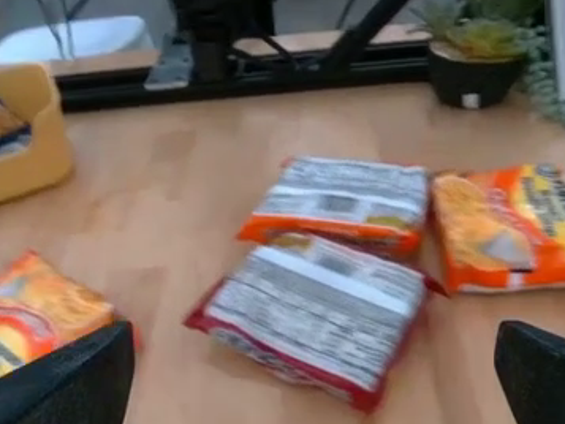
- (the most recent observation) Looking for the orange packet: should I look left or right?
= left
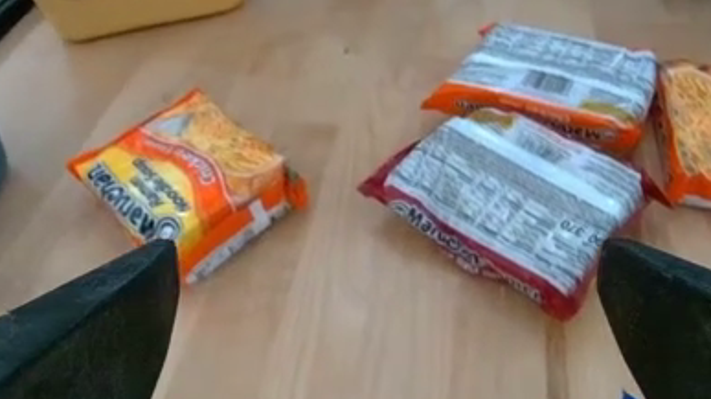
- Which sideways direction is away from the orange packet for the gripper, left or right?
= right
